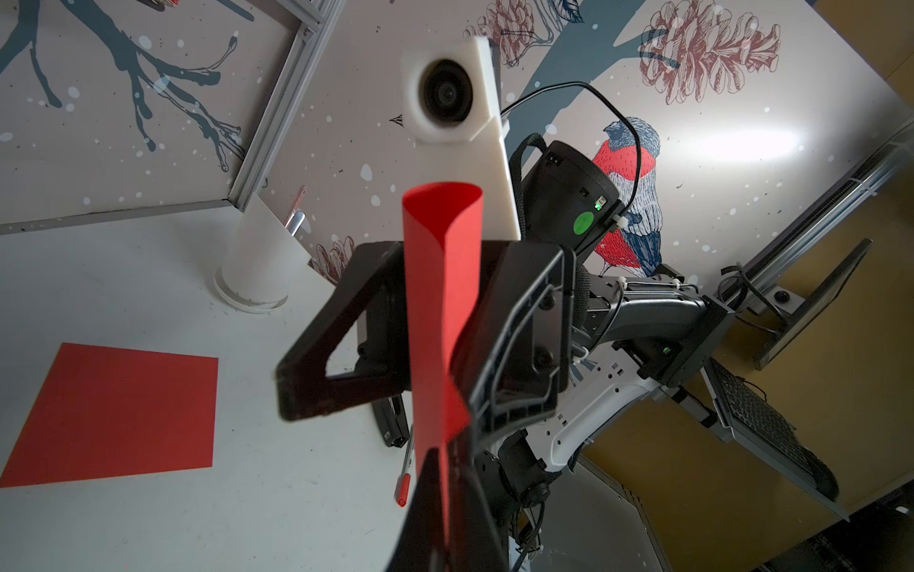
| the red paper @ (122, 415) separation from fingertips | 430 mm |
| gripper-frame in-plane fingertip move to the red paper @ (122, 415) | left by 346 mm and down by 183 mm |
